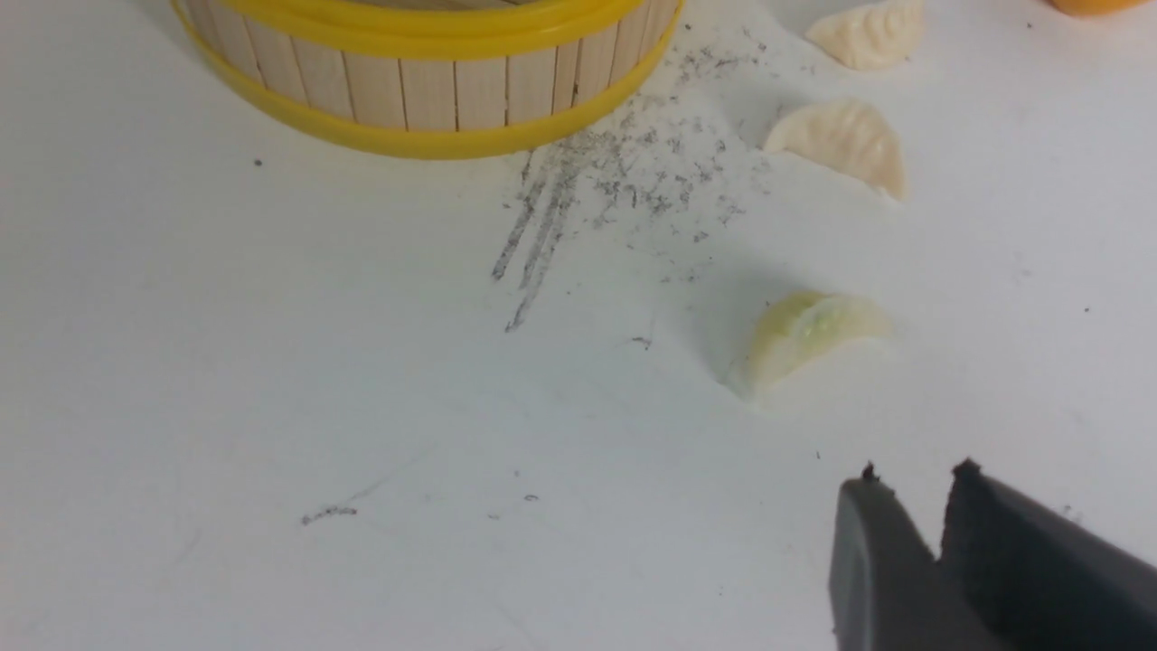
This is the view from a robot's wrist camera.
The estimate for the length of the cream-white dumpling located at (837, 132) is 5 centimeters.
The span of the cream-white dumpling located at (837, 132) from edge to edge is 3 centimeters.
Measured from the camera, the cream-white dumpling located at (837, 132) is 34 centimeters away.
